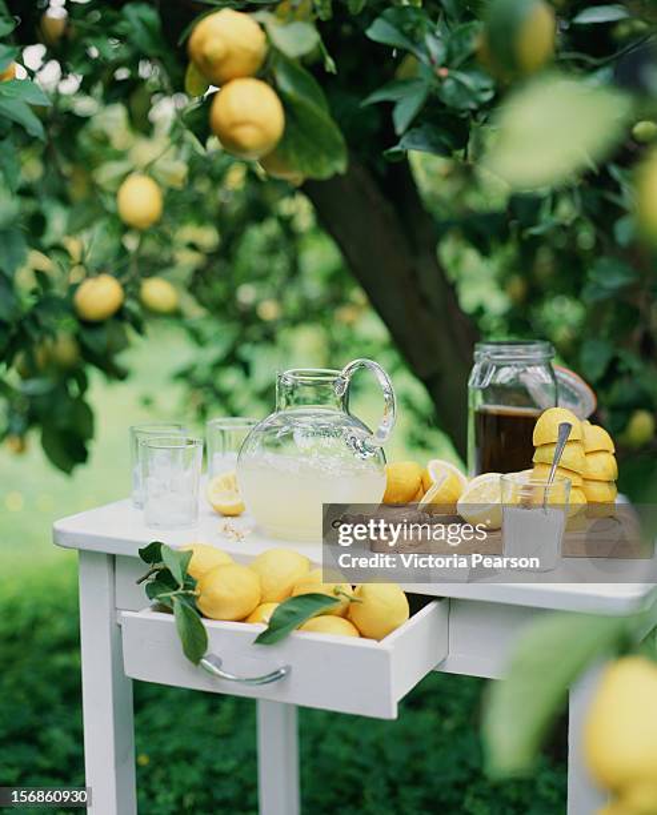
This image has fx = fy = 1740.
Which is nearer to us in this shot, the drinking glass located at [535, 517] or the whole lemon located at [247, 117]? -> I'd say the whole lemon.
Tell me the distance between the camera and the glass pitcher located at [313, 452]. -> Its depth is about 6.4 feet.
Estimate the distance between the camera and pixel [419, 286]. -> The camera is 9.2 feet from pixel [419, 286].
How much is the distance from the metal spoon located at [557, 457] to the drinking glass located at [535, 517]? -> Best guess: 0.4 feet.
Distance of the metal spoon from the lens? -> Around 6.3 feet.
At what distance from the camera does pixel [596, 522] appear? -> Approximately 6.3 feet.
